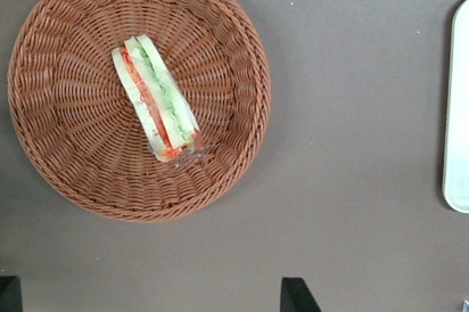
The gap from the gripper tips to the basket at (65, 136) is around 41.4 centimetres.
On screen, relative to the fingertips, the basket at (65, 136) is higher.
